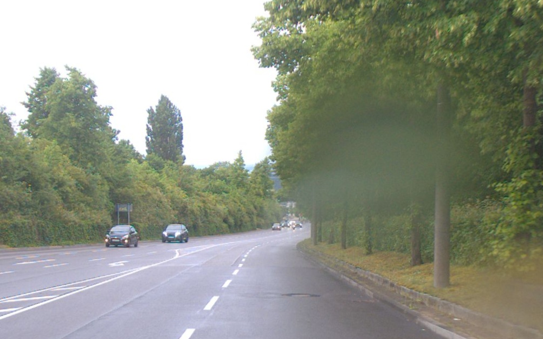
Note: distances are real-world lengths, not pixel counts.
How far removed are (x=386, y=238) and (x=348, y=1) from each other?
67.2 ft

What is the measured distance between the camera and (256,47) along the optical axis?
2397 centimetres

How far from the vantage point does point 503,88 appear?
12838mm

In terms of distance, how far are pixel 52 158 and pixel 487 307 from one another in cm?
5950

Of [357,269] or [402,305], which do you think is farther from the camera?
[357,269]

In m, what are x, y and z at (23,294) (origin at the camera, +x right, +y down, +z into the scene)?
(-5.30, 2.55, 18.67)

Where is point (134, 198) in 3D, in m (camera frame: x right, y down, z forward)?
(-12.12, 2.46, 77.84)

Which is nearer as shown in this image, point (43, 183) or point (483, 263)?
point (483, 263)

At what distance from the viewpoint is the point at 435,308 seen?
1442 centimetres

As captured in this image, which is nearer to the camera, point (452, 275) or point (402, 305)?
point (402, 305)

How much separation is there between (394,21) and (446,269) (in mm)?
8167

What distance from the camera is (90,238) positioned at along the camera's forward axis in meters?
61.8

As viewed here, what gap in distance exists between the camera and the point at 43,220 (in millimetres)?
53173

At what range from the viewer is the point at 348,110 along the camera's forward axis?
22582 millimetres

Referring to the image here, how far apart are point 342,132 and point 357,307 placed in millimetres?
10720

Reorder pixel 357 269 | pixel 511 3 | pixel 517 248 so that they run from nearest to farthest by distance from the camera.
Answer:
pixel 511 3, pixel 517 248, pixel 357 269

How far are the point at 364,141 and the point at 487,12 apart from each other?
1324 centimetres

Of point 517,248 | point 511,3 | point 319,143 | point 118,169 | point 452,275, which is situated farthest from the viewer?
point 118,169

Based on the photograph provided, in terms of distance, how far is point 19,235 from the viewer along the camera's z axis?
1911 inches

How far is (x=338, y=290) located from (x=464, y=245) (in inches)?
126

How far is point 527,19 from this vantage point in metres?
11.6

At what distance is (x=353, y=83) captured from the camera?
75.0 ft

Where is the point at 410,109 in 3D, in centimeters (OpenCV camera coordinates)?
(344, -142, 2169)
